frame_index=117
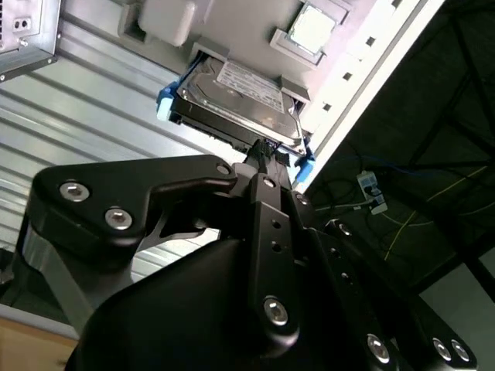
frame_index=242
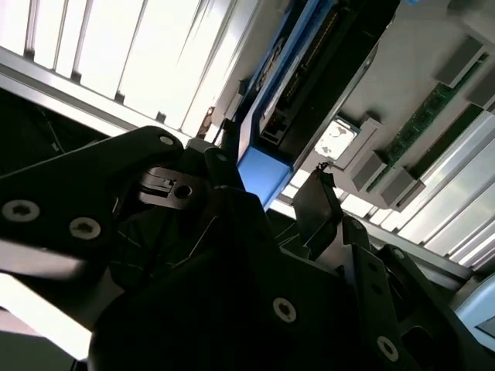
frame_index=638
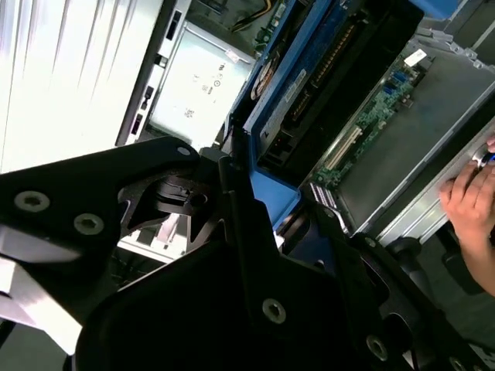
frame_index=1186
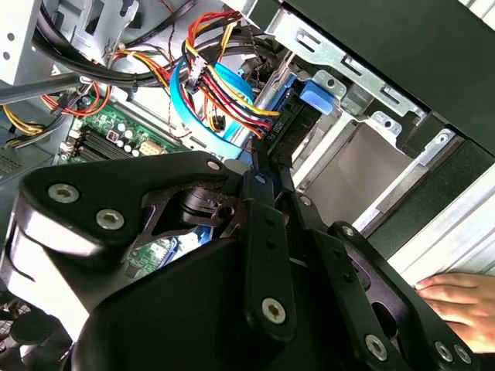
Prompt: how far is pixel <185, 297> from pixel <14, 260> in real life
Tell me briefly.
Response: I get 4.5 centimeters.

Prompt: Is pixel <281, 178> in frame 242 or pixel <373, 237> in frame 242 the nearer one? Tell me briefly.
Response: Pixel <281, 178> in frame 242 is closest.

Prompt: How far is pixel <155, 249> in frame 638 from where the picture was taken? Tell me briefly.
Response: 66.3 centimeters or so.

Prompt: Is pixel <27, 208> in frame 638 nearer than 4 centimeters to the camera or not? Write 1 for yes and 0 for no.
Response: 0

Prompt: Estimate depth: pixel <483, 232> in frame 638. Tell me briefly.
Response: Looks like 58.1 centimeters.

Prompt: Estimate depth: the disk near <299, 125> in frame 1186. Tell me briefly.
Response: Looks like 16.2 centimeters.

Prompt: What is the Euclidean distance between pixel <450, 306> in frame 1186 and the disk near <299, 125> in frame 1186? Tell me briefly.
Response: Estimated: 31.6 centimeters.

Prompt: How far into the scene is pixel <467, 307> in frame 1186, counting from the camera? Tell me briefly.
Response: Pixel <467, 307> in frame 1186 sits about 33.4 centimeters away.

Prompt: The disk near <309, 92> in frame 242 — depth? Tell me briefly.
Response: Roughly 11.6 centimeters.

